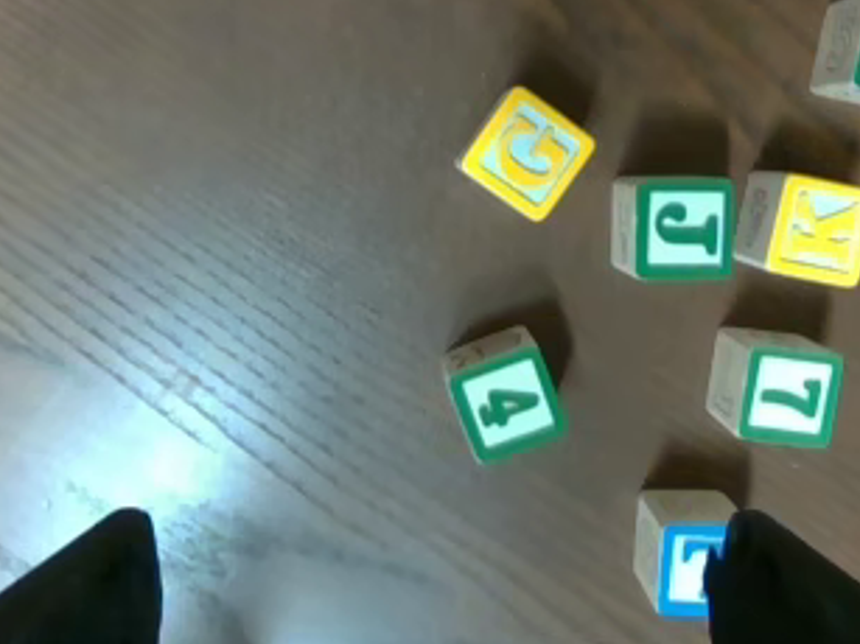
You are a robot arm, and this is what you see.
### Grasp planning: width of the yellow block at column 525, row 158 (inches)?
1.2

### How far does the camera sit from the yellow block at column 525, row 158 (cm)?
26.8

